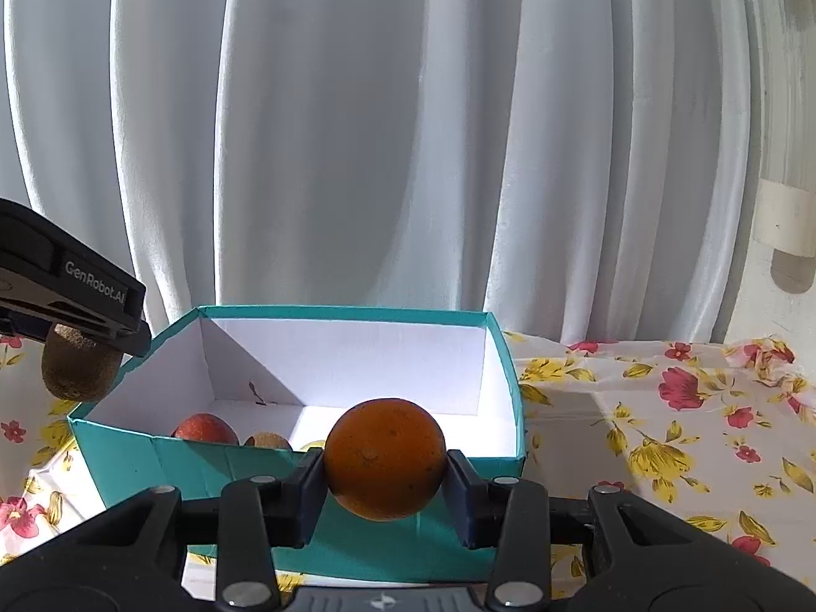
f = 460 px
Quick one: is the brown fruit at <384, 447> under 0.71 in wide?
No.

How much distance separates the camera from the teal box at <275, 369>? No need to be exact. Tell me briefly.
Roughly 18 in from the viewpoint.

